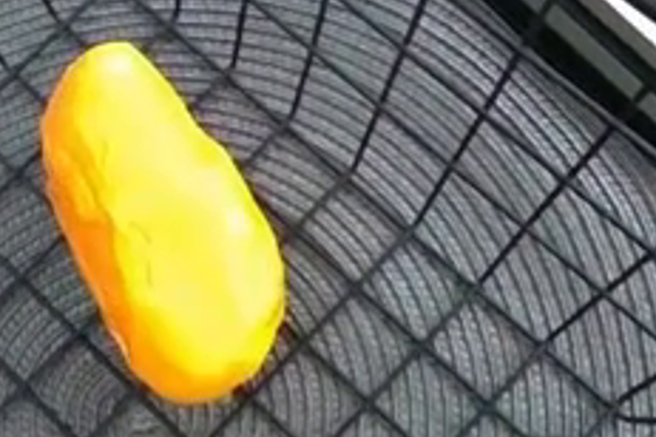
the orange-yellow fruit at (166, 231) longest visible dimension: 110 mm.
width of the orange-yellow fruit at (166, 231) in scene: 54 mm.
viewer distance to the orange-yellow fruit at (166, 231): 261 mm.
